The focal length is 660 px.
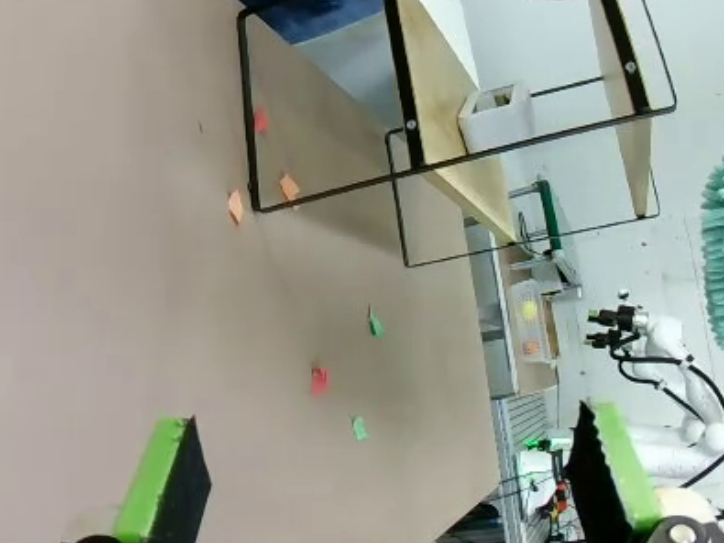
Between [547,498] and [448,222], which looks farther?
[547,498]

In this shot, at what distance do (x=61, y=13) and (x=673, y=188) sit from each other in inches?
128.00

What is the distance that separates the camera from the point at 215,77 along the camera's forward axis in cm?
55.2

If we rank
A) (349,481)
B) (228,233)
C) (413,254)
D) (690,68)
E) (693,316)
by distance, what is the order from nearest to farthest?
(228,233)
(349,481)
(413,254)
(690,68)
(693,316)

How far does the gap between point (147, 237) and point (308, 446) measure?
0.842ft

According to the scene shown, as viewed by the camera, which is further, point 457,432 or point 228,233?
point 457,432

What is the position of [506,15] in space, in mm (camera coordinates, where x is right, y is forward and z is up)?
(526, 2232, 915)

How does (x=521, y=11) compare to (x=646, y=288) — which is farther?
(x=646, y=288)

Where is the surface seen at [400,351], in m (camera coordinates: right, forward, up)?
(0.050, 0.853, -0.103)

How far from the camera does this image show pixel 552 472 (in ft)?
6.942

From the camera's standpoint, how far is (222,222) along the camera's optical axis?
1.725 ft

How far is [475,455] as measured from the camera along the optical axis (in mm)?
1090

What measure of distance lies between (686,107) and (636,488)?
3492mm

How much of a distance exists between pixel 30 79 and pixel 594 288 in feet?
10.469

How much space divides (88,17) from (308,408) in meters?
0.383

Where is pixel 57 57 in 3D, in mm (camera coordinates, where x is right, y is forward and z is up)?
(-193, 376, 135)

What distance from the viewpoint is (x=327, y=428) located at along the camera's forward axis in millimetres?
624

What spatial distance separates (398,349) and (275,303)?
30.1 cm

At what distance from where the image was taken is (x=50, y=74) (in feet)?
1.212

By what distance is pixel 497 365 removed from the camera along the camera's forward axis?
2.125 m

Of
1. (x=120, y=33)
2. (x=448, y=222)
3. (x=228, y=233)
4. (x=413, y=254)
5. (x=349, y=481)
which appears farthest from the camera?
(x=448, y=222)

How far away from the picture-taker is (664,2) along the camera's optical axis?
7.123 feet

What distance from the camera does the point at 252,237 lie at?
0.566m
